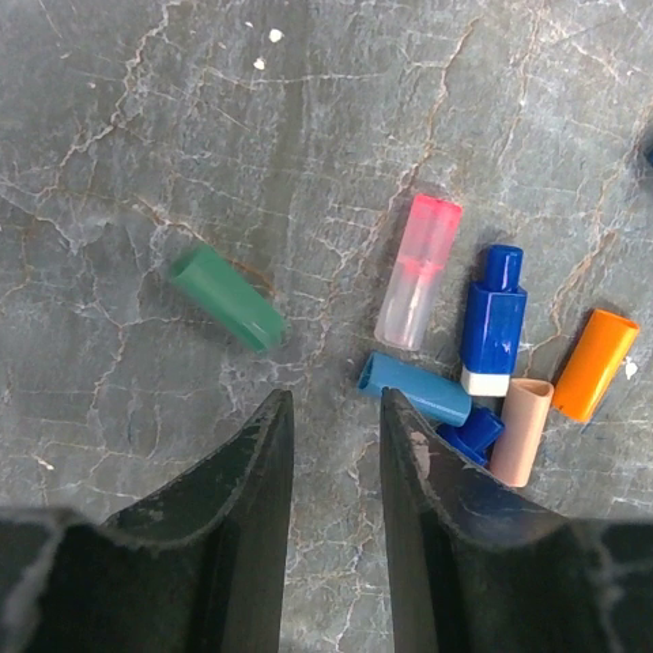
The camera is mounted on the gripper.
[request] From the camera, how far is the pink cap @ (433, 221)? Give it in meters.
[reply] It's about 0.144 m away.
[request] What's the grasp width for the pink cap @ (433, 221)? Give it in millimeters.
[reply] 12 mm
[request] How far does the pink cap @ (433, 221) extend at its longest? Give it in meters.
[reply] 0.039 m end to end.
